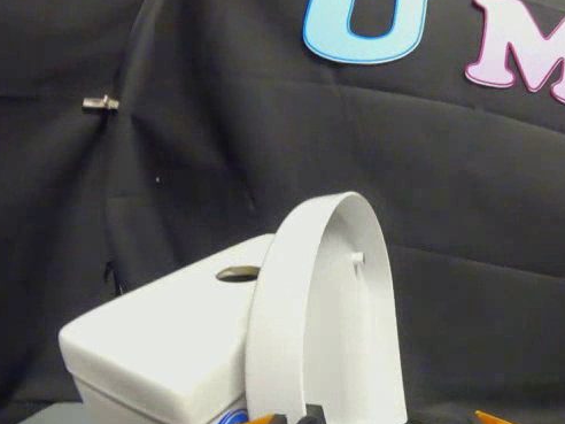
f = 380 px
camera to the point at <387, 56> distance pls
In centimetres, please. Roughly 71 cm
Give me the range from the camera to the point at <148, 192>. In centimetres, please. Roughly 89 cm
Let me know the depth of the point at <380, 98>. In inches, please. Roughly 28 in
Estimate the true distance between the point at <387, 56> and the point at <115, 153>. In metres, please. Roughly 0.67 m
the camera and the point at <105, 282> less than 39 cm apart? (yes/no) No
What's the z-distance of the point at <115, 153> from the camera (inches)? Roughly 34 in
